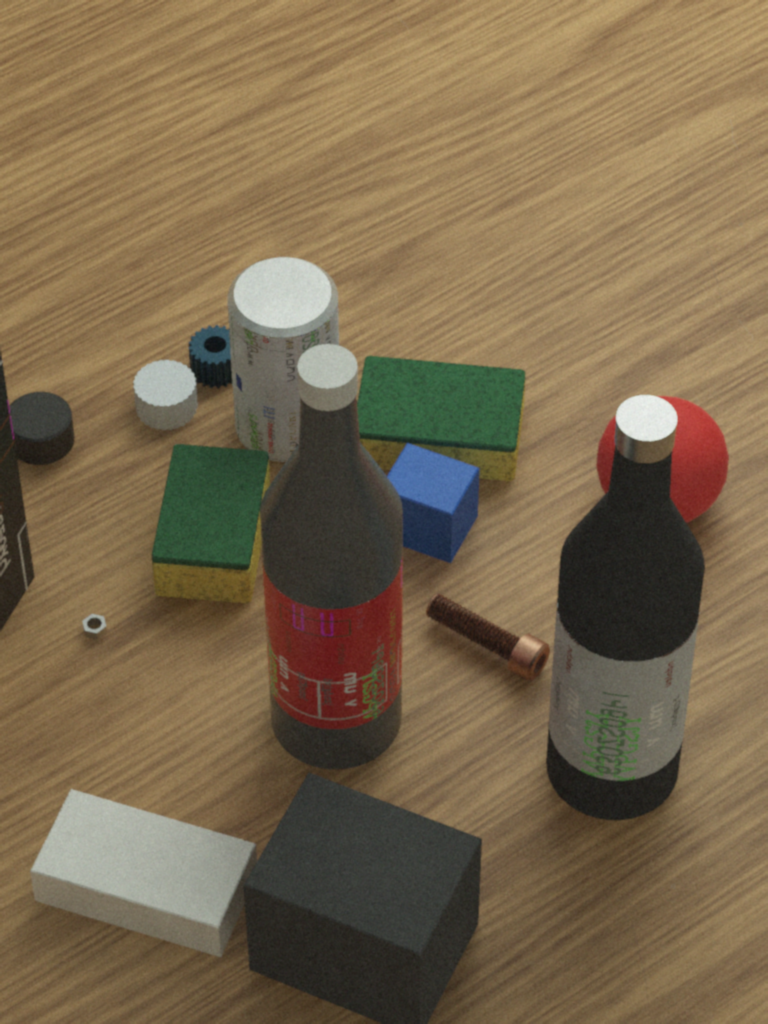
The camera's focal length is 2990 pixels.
the bolt seen at (492, 637) / the gear seen at (211, 356) distance: 28 cm
distance camera to the bolt seen at (492, 637): 175 cm
closer one (the box seen at (144, 872), the gear seen at (211, 356)): The box
point-to-point distance the box seen at (144, 872)–the can seen at (273, 344): 33 cm
